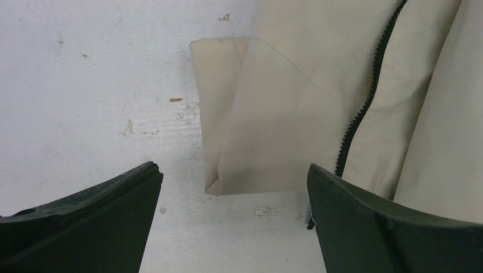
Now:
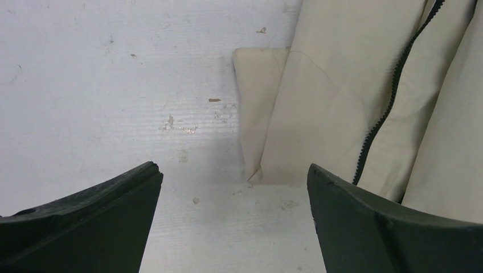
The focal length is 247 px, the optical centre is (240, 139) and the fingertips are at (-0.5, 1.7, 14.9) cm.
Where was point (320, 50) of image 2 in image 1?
[283, 35]
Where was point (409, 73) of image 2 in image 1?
[395, 53]
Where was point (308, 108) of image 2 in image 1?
[272, 103]
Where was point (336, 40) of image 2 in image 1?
[303, 21]
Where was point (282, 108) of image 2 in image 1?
[242, 106]
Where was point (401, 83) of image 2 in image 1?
[384, 67]
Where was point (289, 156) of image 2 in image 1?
[253, 159]
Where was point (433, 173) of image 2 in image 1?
[426, 171]
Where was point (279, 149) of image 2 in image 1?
[242, 153]
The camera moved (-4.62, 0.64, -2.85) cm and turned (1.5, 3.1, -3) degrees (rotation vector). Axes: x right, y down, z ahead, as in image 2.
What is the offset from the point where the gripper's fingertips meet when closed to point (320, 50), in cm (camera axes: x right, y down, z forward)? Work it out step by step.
Same point in image 1: (283, 35)
Lens distortion: small
With the camera's turn undone = (283, 35) rotated by (-1.5, -3.1, 3) degrees = (274, 45)
Shift in x = 274 - 320 = -46 px
Pixels from centre = 274 - 240 = 34 px
Depth = (focal length * move right - pixels from centre * move ahead) / shift = (247 * (-4.62) - 34 * (-2.85)) / (-46) = (-1141.14 - (-96.9)) / (-46) = -1044.24 / (-46) = 22.7 cm
Right of the camera = (x - centre x) * depth / focal length = (320 - 240) * 22.7 / 247 = 7.4 cm
Down from the camera = (y - centre y) * depth / focal length = (50 - 139) * 22.7 / 247 = -8.2 cm
Offset = (right, down, depth) - fingertips = (7.4, -8.2, 22.7) - (-0.5, 1.7, 14.9) = (7.9, -9.9, 7.8) cm
Would closing now pinch that exact spot? no
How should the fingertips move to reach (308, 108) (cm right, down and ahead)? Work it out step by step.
Same point in image 1: (272, 103)
Lens distortion: small
With the camera's turn undone = (272, 103) rotated by (-1.5, -3.1, 3) degrees = (260, 111)
Shift in x = 260 - 308 = -48 px
Pixels from centre = 260 - 240 = 20 px
Depth = (focal length * move right - pixels from centre * move ahead) / shift = (247 * (-4.62) - 20 * (-2.85)) / (-48) = (-1141.14 - (-57)) / (-48) = -1084.14 / (-48) = 22.6 cm
Right of the camera = (x - centre x) * depth / focal length = (308 - 240) * 22.6 / 247 = 6.2 cm
Down from the camera = (y - centre y) * depth / focal length = (108 - 139) * 22.6 / 247 = -2.8 cm
Offset = (right, down, depth) - fingertips = (6.2, -2.8, 22.6) - (-0.5, 1.7, 14.9) = (6.7, -4.5, 7.7) cm
Would closing now pinch that exact spot? no
